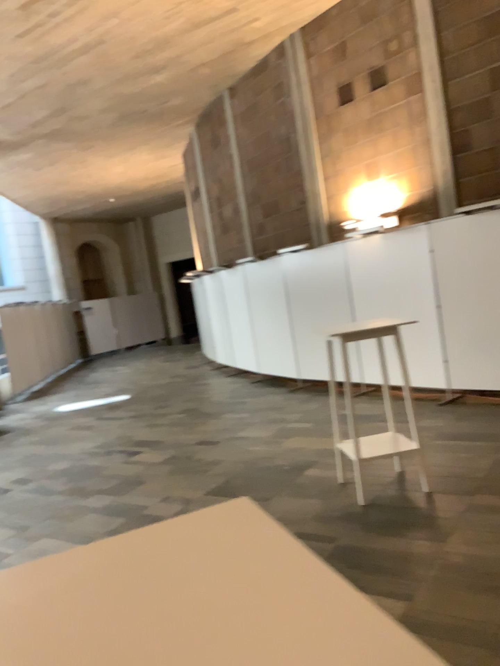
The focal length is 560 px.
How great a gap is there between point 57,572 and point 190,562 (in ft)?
0.71

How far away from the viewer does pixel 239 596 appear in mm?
729

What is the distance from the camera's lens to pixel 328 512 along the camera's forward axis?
367 cm

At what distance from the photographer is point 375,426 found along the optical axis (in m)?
4.91

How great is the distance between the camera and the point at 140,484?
4777 millimetres

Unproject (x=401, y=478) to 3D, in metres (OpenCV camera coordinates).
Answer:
(1.10, 1.11, 4.06)

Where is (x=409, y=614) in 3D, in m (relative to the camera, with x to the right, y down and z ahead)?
(0.71, 1.29, 2.50)

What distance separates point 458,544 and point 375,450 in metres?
1.38

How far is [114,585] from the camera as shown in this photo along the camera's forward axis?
804mm

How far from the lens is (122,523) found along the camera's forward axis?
4.08 metres

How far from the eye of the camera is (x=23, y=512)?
4.57 metres

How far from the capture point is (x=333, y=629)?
24.8 inches

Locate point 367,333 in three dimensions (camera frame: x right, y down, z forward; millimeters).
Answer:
(814, 50, 3850)

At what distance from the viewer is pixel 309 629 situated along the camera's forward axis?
0.64 m
